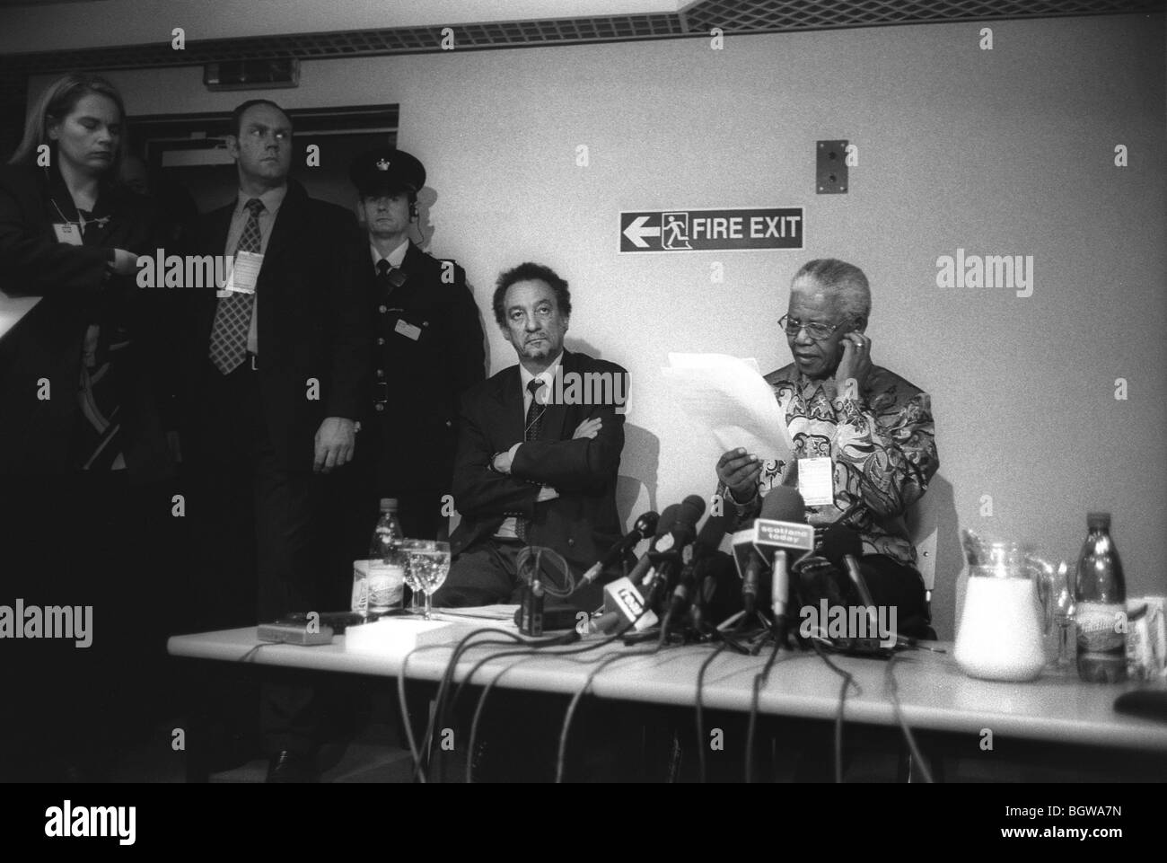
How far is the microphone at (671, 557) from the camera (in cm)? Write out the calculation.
Opposite edges: (695, 495), (658, 613)
Actual span across the view ≈ 19.9 cm
Span in the image = √((695 − 658)² + (613 − 495)²) = 124 px
Focal length ≈ 960 px
Depth = focal length × actual span / span in the image = 960 × 19.9 / 124 = 154.1 cm
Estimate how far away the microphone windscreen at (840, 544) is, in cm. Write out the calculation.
Opposite edges: (819, 549), (862, 549)
Actual span across the view ≈ 6.8 cm
Span in the image = 862 − 819 = 43 px
Depth = focal length × actual span / span in the image = 960 × 6.8 / 43 = 151.8 cm
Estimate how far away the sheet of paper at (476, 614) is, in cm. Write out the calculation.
Opposite edges: (435, 613), (516, 613)
Actual span across the view ≈ 16.0 cm
Span in the image = 516 − 435 = 81 px
Depth = focal length × actual span / span in the image = 960 × 16.0 / 81 = 189.6 cm
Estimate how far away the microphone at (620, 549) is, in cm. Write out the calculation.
Opposite edges: (656, 512), (580, 589)
Actual span across the view ≈ 18.1 cm
Span in the image = √((656 − 580)² + (589 − 512)²) = 108 px
Depth = focal length × actual span / span in the image = 960 × 18.1 / 108 = 160.9 cm
